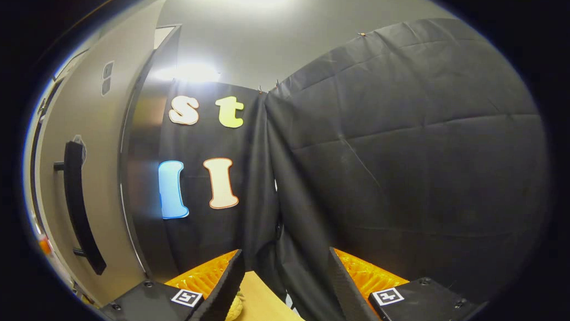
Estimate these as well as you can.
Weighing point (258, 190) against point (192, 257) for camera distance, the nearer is point (192, 257).
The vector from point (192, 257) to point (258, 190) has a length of 0.601 m.
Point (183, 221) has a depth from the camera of 0.700 m.
